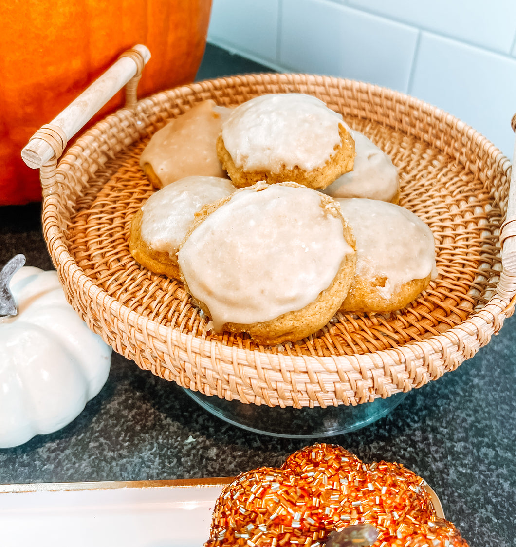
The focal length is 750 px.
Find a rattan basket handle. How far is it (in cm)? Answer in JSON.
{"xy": [87, 107], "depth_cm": 41.5}
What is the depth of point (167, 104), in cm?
51.3
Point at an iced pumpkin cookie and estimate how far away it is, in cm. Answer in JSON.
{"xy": [269, 261], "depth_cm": 35.9}
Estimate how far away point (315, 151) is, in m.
0.404
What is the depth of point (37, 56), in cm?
43.4
